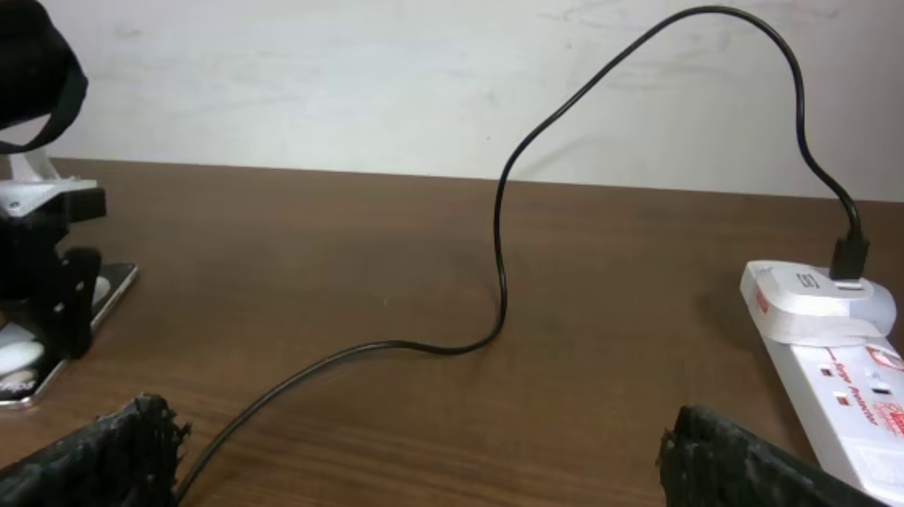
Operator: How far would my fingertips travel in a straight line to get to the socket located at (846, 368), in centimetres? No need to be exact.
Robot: approximately 32 centimeters
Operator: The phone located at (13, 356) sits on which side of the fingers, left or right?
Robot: left
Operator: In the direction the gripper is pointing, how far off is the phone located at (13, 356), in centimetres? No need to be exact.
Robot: approximately 23 centimeters
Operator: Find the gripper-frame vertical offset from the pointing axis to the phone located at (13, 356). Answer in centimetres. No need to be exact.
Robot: down 16 centimeters
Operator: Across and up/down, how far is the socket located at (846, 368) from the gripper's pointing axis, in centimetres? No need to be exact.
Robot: right 24 centimeters and down 12 centimeters
